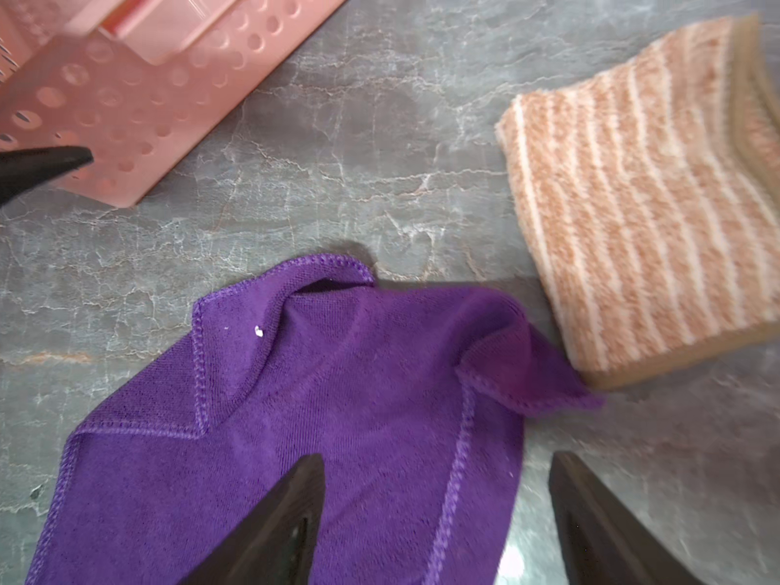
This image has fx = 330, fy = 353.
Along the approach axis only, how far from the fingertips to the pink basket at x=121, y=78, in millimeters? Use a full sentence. The gripper's remaining advance to be level with the pink basket at x=121, y=78 is 121 mm.
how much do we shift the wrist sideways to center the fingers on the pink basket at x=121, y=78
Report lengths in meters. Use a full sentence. Laterally, the pink basket at x=121, y=78 lies away from the gripper tips by 0.153 m to the left.
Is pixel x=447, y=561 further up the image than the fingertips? No.
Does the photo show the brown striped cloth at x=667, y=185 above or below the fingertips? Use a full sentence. In the photo, the brown striped cloth at x=667, y=185 is above the fingertips.
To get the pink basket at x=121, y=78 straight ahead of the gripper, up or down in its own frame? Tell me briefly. It's up.
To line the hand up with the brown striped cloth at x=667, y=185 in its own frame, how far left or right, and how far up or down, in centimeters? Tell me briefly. Shift 11.1 cm to the right and 5.9 cm up.
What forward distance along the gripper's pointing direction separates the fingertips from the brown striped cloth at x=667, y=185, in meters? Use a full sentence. Measured along the approach axis, the fingertips are short of the brown striped cloth at x=667, y=185 by 0.099 m.
